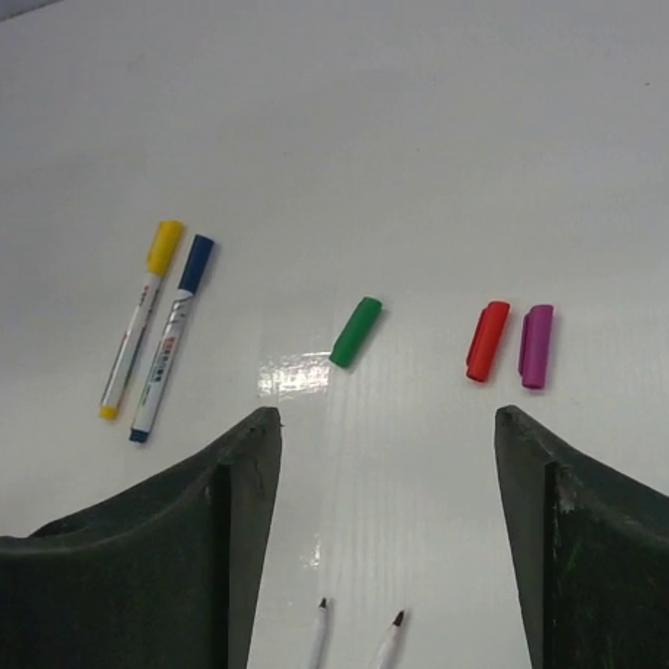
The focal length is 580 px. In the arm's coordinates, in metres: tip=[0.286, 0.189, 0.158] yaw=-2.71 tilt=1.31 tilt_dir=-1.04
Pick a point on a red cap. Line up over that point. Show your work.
Red cap: pixel (490, 329)
Going straight down, the gripper lands at: (496, 499)
Error right in the image ≈ 0.006 m
Error up in the image ≈ 0.082 m
Image right, in the arm's axes = (cos(yaw), sin(yaw)) = (cos(-2.71), sin(-2.71)) = (-0.908, -0.418)
Image up, in the arm's axes = (-sin(yaw), cos(yaw)) = (0.418, -0.908)
Move = error right × image right + error up × image up = 0.006 × (-0.908, -0.418) + 0.082 × (0.418, -0.908) = (0.029, -0.077) m
New position = tip + move = (0.286, 0.189) + (0.029, -0.077) = (0.315, 0.112) m
Distance to move = √(0.029² + (-0.077)²) = 0.082 m
Already lined up (within 0.02 m)? 0.082 ≥ 0.02, so no
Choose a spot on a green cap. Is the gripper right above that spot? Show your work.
Green cap: pixel (360, 325)
Going straight down, the gripper lands at: (496, 499)
Error right in the image ≈ -0.066 m
Error up in the image ≈ 0.096 m
Image right, in the arm's axes = (cos(yaw), sin(yaw)) = (cos(-2.71), sin(-2.71)) = (-0.908, -0.418)
Image up, in the arm's axes = (-sin(yaw), cos(yaw)) = (0.418, -0.908)
Move = error right × image right + error up × image up = -0.066 × (-0.908, -0.418) + 0.096 × (0.418, -0.908) = (0.100, -0.060) m
New position = tip + move = (0.286, 0.189) + (0.100, -0.060) = (0.386, 0.129) m
Distance to move = √(0.100² + (-0.060)²) = 0.117 m
Lined up (within 0.02 m)? 0.117 ≥ 0.02, so no
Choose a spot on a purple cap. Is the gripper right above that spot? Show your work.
Purple cap: pixel (535, 339)
Going straight down, the gripper lands at: (496, 499)
Error right in the image ≈ 0.027 m
Error up in the image ≈ 0.073 m
Image right, in the arm's axes = (cos(yaw), sin(yaw)) = (cos(-2.71), sin(-2.71)) = (-0.908, -0.418)
Image up, in the arm's axes = (-sin(yaw), cos(yaw)) = (0.418, -0.908)
Move = error right × image right + error up × image up = 0.027 × (-0.908, -0.418) + 0.073 × (0.418, -0.908) = (0.006, -0.078) m
New position = tip + move = (0.286, 0.189) + (0.006, -0.078) = (0.292, 0.111) m
Distance to move = √(0.006² + (-0.078)²) = 0.078 m
Lined up (within 0.02 m)? 0.078 ≥ 0.02, so no
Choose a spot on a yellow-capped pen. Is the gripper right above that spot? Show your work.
Yellow-capped pen: pixel (168, 234)
Going straight down, the gripper lands at: (496, 499)
Error right in the image ≈ -0.205 m
Error up in the image ≈ 0.187 m
Image right, in the arm's axes = (cos(yaw), sin(yaw)) = (cos(-2.71), sin(-2.71)) = (-0.908, -0.418)
Image up, in the arm's axes = (-sin(yaw), cos(yaw)) = (0.418, -0.908)
Move = error right × image right + error up × image up = -0.205 × (-0.908, -0.418) + 0.187 × (0.418, -0.908) = (0.264, -0.084) m
New position = tip + move = (0.286, 0.189) + (0.264, -0.084) = (0.550, 0.105) m
Distance to move = √(0.264² + (-0.084)²) = 0.277 m
Lined up (within 0.02 m)? 0.277 ≥ 0.02, so no
